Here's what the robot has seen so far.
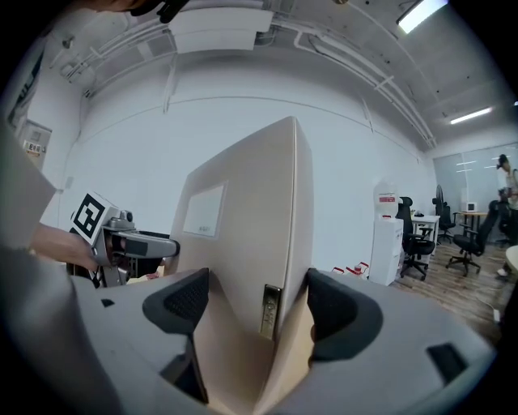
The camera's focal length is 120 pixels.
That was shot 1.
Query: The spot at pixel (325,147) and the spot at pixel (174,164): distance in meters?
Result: about 1.354 meters
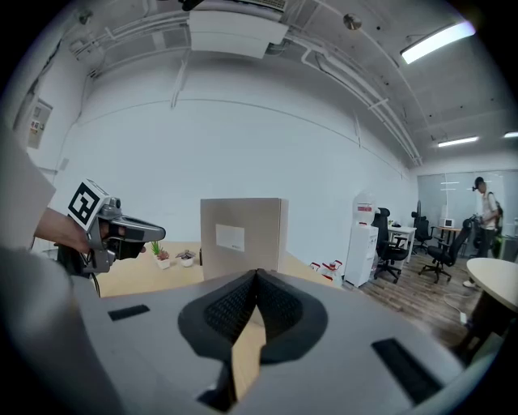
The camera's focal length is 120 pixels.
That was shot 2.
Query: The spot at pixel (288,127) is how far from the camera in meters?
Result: about 1.153 meters
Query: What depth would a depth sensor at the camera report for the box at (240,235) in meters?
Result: about 0.259 meters
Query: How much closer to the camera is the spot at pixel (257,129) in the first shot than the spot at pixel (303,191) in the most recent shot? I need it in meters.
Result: 0.294 meters
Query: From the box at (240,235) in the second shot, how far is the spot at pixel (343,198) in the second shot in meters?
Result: about 1.620 meters
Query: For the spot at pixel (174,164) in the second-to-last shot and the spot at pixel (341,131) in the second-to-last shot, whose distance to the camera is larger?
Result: the spot at pixel (341,131) in the second-to-last shot
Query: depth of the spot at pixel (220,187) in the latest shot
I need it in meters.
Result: about 0.987 meters
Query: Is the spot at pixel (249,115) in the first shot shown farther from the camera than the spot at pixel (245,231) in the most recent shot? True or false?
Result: true
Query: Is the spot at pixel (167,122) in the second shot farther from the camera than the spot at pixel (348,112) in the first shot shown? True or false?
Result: false
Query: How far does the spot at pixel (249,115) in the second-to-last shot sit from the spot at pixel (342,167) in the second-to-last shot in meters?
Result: about 1.032 meters
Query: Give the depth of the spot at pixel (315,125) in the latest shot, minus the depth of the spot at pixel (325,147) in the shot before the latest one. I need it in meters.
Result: 0.220 meters
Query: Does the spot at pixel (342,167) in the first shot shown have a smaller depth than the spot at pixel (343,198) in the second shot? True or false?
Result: true
